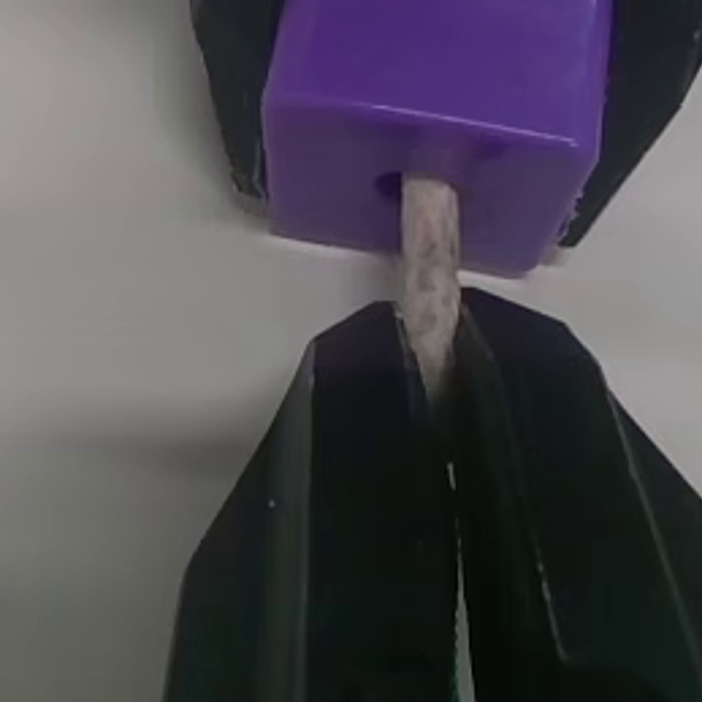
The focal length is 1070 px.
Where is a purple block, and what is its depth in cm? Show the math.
Location: (448, 12)
Edges: (280, 31), (603, 84)
Size in the image = sqrt((603 - 280)**2 + (84 - 31)**2) = 327 px
True size ~ 2.9 cm
Distance from the camera = focal length * true size / size in the image = 1070 * 2.9 / 327 = 9.5 cm
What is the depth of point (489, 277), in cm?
11.5
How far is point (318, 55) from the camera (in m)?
0.09
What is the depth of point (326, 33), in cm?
9.4
